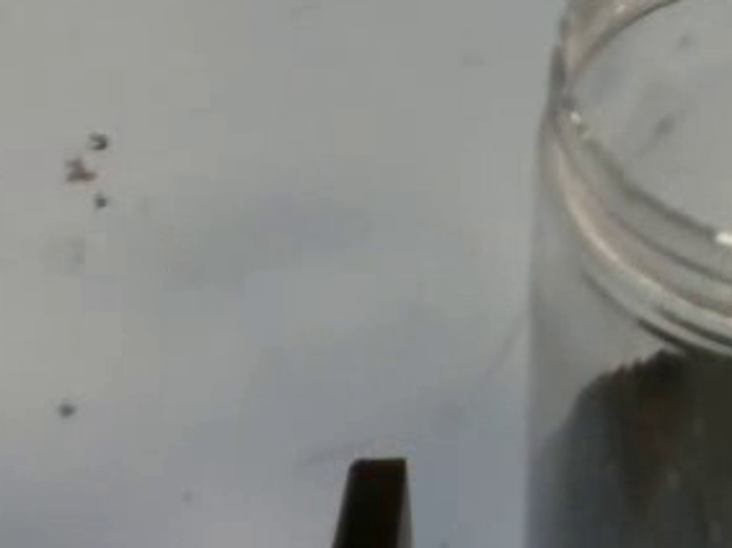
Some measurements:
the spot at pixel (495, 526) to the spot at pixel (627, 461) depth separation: 0.130 metres
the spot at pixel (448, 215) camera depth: 0.396 metres
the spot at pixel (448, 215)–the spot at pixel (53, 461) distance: 0.113 metres
